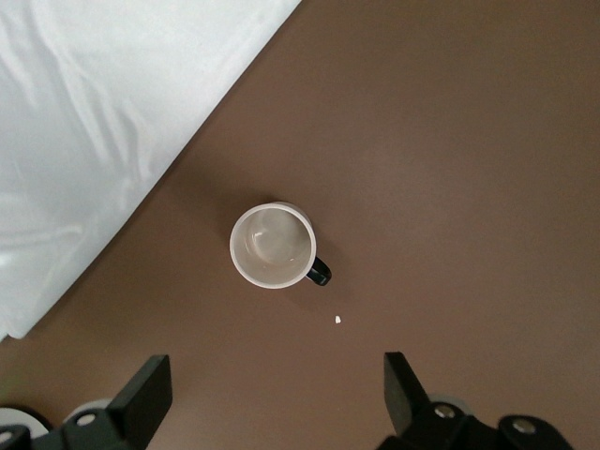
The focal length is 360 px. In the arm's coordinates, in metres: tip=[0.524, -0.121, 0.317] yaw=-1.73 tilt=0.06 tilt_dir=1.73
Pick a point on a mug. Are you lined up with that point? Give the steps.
Mug: pixel (274, 241)
Going straight down, the gripper lands at: (304, 239)
Offset right in the picture ~ -0.040 m
Offset up in the picture ~ -0.002 m
Picture right, in the arm's axes = (cos(yaw), sin(yaw)) = (cos(-1.73), sin(-1.73)) = (-0.159, -0.987)
Picture up, in the arm's axes = (-sin(yaw), cos(yaw)) = (0.987, -0.159)
Move = offset right * picture right + offset up * picture up = -0.040 * (-0.159, -0.987) + (-0.002) * (0.987, -0.159) = (0.004, 0.040) m
Target = tip + move = (0.524, -0.121) + (0.004, 0.040) = (0.528, -0.081) m
Distance to move = sqrt(0.004**2 + 0.040**2) = 0.040 m
Lined up (within 0.02 m)? 0.040 >= 0.02, so no
